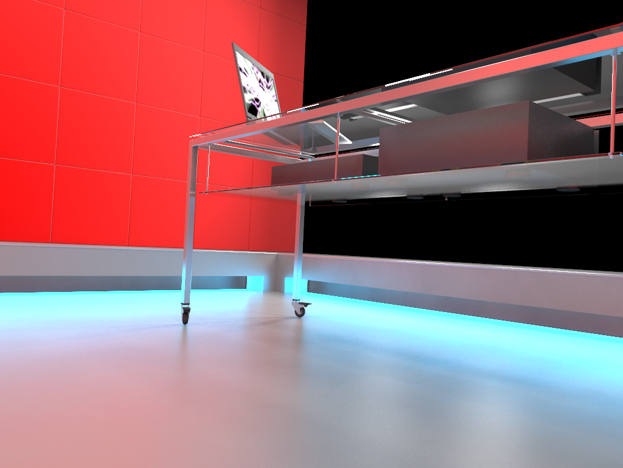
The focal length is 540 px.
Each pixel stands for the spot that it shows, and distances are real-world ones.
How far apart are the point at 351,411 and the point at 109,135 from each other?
318cm

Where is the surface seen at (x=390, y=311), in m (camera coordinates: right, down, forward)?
(0.39, 0.39, 2.69)

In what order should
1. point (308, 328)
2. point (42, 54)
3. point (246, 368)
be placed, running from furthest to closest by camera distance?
1. point (42, 54)
2. point (308, 328)
3. point (246, 368)

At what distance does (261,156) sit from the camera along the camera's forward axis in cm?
218

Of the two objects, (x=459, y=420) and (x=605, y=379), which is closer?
(x=459, y=420)

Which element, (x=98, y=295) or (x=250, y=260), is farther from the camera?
(x=250, y=260)

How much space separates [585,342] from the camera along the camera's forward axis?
6.53 feet

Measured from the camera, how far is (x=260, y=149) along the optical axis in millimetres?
2094

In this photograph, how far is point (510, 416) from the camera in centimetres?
102

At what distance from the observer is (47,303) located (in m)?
2.37

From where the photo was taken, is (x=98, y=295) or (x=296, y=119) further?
(x=98, y=295)

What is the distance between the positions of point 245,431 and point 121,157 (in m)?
3.20

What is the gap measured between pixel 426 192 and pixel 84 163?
2.72 m

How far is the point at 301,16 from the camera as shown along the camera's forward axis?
473 centimetres

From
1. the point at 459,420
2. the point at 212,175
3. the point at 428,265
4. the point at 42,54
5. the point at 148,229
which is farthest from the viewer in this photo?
the point at 212,175

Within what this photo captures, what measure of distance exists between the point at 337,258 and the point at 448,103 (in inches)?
72.0

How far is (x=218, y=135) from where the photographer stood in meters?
1.84

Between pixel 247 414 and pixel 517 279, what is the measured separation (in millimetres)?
1664

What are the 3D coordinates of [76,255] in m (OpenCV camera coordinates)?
(-1.20, 0.11, 2.76)

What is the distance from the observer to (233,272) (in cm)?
337

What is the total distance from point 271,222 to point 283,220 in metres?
0.14

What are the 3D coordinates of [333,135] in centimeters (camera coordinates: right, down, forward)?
(8, -34, 184)

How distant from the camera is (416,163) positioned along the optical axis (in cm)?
138
